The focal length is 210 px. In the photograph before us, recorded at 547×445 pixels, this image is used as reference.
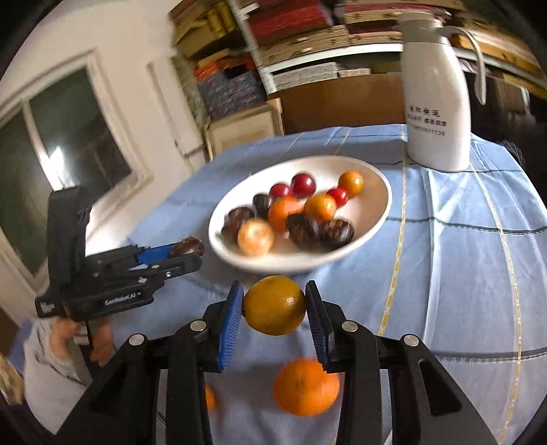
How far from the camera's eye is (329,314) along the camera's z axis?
0.086 metres

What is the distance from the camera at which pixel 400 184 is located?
0.947ft

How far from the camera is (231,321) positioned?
8.6 cm

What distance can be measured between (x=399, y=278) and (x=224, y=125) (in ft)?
4.845

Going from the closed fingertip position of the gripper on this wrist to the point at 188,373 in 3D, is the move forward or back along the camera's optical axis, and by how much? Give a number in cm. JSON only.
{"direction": "back", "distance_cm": 8.0}

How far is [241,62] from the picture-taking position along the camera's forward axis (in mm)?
1247

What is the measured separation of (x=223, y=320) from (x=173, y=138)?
1572mm

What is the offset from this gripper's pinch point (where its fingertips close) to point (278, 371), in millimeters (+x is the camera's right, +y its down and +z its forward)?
(2, 82, 25)

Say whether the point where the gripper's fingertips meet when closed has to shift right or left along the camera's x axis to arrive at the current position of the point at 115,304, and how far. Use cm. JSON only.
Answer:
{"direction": "left", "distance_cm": 12.2}

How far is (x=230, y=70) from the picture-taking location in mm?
1212

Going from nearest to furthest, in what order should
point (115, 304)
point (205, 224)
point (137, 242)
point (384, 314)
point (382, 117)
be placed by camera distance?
point (115, 304)
point (384, 314)
point (205, 224)
point (137, 242)
point (382, 117)

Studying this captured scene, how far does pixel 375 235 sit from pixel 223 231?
196mm

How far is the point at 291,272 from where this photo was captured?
0.754ft

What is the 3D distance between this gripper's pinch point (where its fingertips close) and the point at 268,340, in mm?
83

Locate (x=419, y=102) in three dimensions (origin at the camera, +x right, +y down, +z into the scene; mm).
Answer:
(242, -219, 237)

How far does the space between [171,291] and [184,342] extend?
0.247 m

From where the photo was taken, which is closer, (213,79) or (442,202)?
(442,202)

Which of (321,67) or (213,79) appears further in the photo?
(213,79)

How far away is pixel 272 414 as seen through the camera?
0.404ft

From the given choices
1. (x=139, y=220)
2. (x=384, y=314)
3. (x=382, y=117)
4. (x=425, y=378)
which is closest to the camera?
(x=425, y=378)

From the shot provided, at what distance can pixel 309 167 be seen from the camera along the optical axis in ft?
1.208

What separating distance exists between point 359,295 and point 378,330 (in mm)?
42

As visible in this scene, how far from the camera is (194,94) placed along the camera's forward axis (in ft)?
4.256

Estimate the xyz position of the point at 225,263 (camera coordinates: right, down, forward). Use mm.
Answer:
(-69, 41, 285)

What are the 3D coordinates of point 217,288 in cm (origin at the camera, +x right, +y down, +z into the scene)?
(-7.2, 7.0, 25.3)

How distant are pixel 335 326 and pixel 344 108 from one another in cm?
119.5

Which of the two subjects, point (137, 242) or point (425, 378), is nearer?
point (425, 378)
